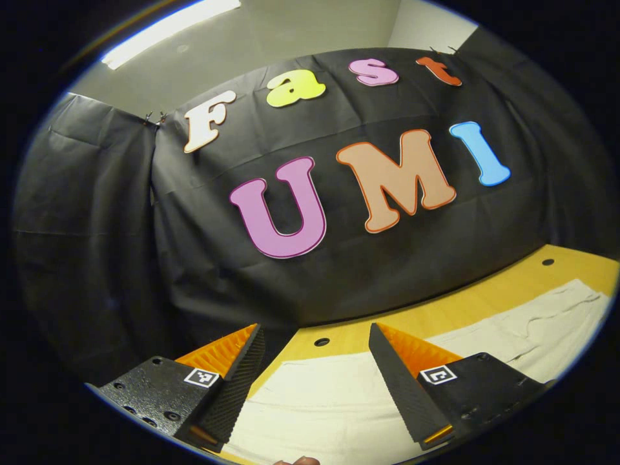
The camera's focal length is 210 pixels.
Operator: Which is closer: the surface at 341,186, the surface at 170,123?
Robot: The surface at 341,186.
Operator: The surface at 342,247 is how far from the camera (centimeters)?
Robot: About 65.3 cm.
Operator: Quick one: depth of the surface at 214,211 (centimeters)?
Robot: Estimated at 74.9 cm.
